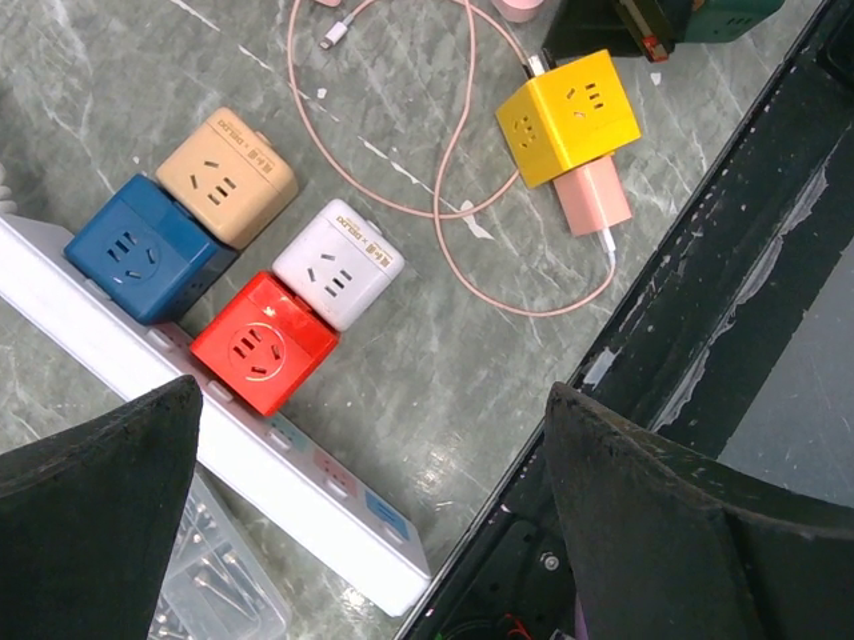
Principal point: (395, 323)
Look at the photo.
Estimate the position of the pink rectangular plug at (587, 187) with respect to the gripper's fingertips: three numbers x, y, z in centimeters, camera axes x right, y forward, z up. 12.6, 21.1, 10.3
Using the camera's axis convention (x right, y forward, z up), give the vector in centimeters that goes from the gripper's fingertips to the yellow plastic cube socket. 11.0, 19.5, 13.9
